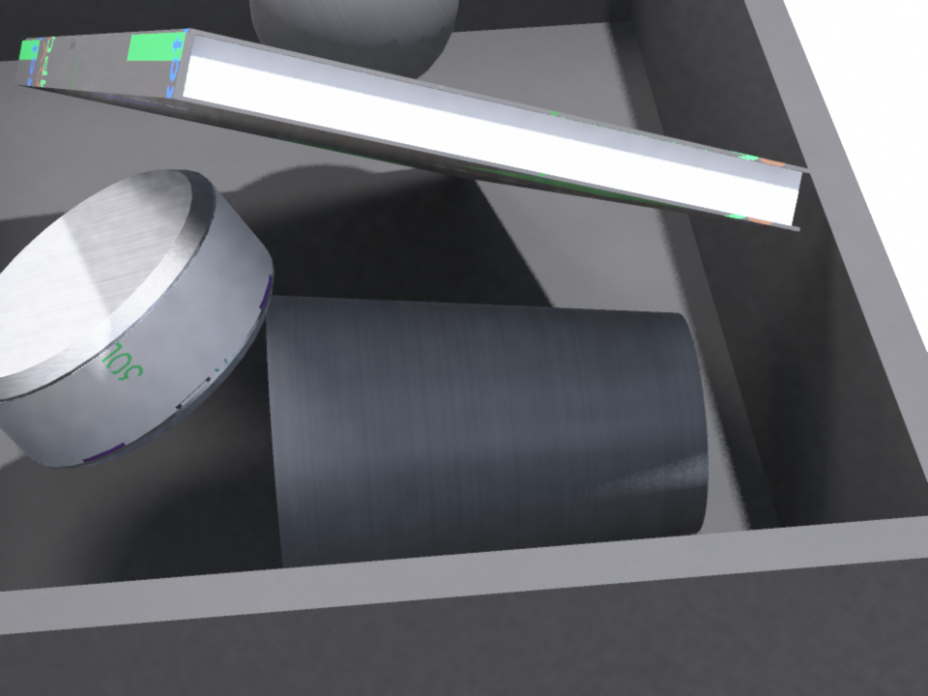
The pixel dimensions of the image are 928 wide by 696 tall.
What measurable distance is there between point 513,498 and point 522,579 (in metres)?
0.101

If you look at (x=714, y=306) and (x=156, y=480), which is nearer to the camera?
(x=156, y=480)

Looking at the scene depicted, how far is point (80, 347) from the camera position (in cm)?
47.8

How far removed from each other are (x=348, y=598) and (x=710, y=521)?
198 mm

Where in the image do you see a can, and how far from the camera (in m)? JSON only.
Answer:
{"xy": [127, 317], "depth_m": 0.478}

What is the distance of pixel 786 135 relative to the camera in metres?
0.525

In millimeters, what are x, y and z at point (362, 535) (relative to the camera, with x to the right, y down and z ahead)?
(-26, 48, 497)

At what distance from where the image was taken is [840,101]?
73.3 centimetres

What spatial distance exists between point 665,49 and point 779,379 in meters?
0.185

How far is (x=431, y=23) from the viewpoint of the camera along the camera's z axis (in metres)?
0.600

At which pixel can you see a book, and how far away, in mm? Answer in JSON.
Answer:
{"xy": [406, 122], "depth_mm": 441}

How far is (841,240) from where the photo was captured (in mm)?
482

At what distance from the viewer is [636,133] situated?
1.509 ft

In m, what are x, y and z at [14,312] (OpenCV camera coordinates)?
(-0.119, -0.009, 0.514)

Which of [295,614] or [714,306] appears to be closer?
[295,614]

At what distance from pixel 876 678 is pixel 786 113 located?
16.5 centimetres

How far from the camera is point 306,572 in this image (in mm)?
404

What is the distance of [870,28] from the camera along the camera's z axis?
769 mm

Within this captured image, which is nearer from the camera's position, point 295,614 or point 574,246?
point 295,614
